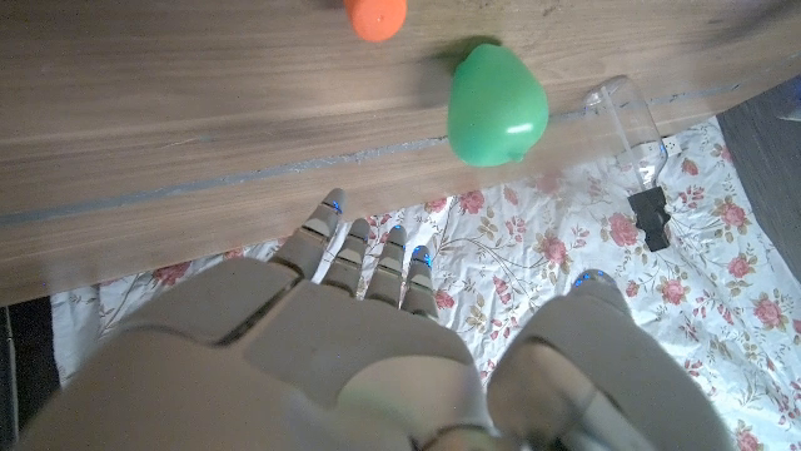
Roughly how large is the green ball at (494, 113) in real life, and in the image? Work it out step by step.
Physical size ≈ 7.5 cm
Edges: (453, 72), (530, 149)
Size in the image = √((530 − 453)² + (149 − 72)²) = 109 px
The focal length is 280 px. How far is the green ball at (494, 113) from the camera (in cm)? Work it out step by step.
Depth = focal length × physical size / size in the image = 280 × 7.5 / 109 = 19.3 cm
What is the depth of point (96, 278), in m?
0.391
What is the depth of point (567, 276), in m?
0.605
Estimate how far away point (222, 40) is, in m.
0.138
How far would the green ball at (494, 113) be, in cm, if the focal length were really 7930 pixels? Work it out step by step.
Depth = focal length × physical size / size in the image = 7930 × 7.5 / 109 = 545.6 cm
